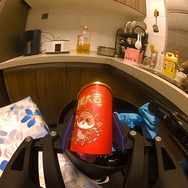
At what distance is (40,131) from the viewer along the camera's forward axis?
221mm

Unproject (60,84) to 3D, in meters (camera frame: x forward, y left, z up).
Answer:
(0.685, 0.272, 0.075)

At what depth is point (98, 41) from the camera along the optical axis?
1.093 m

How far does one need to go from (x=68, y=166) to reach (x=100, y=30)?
1.369m

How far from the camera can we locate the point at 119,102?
0.936ft

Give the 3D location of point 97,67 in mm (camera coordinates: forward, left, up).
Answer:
(710, -32, 219)

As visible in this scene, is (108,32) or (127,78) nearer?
(127,78)

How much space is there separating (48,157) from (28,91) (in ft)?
2.567

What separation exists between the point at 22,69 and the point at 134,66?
79.4cm

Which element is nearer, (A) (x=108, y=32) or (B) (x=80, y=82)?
(B) (x=80, y=82)

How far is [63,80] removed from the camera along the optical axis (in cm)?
67.8

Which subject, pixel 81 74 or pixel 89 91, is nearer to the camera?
pixel 89 91

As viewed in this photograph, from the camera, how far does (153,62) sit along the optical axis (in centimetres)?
76.2

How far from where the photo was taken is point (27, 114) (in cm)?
26.4

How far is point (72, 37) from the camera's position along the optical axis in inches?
38.08

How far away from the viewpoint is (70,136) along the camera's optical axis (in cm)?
9.1

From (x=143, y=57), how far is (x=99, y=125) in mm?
1078
